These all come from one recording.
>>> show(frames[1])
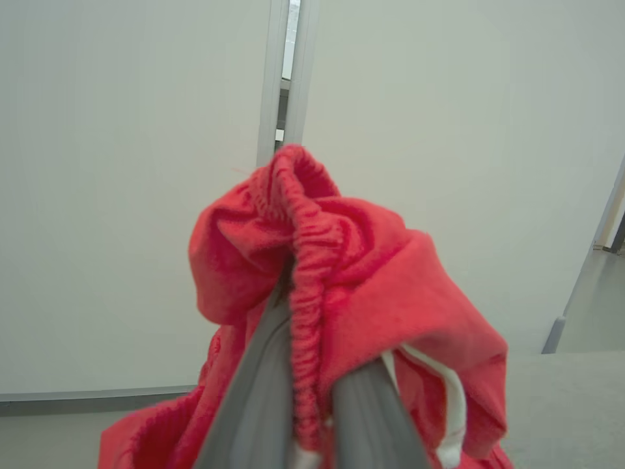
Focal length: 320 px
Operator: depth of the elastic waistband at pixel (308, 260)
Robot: About 2.9 inches from the camera.
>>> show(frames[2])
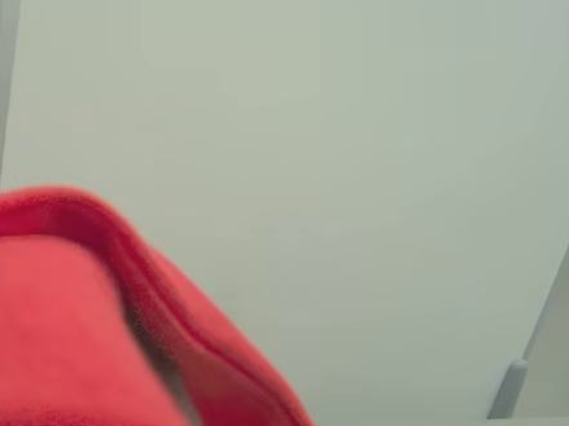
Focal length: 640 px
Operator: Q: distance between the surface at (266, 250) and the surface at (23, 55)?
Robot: They're about 15.9 inches apart.
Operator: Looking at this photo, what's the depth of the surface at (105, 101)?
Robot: 26.9 inches from the camera.
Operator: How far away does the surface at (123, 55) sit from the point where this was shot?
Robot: The surface at (123, 55) sits about 26.9 inches away.
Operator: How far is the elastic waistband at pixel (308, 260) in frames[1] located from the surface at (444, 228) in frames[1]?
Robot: Best guess: 31.2 inches.
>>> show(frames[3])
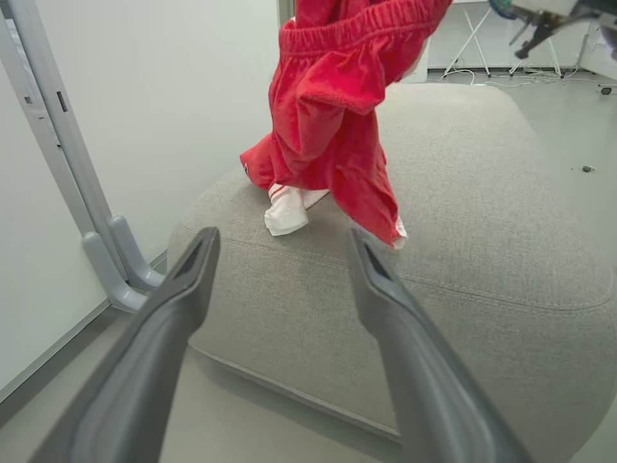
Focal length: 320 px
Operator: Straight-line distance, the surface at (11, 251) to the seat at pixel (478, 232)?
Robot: Looks like 26.7 inches.
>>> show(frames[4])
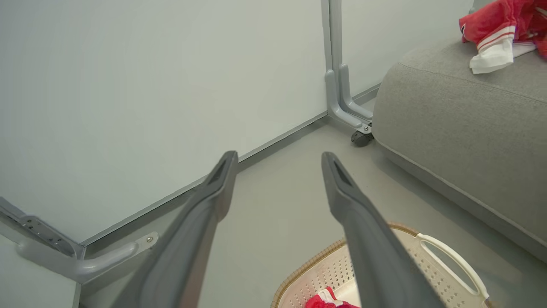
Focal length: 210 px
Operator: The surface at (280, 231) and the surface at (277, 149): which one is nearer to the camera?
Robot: The surface at (280, 231) sits closer.
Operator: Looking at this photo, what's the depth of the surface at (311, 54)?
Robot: I'd estimate 27.3 inches.
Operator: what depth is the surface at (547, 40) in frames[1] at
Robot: Roughly 28.2 inches.
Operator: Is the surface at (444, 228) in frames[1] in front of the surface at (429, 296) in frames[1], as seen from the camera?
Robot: no
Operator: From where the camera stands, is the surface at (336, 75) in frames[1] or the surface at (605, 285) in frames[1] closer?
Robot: The surface at (336, 75) in frames[1], I think.
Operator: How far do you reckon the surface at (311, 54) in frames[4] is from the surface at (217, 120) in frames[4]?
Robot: Roughly 14.9 inches in a straight line.
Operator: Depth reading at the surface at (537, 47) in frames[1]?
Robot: It's 28.2 inches away.
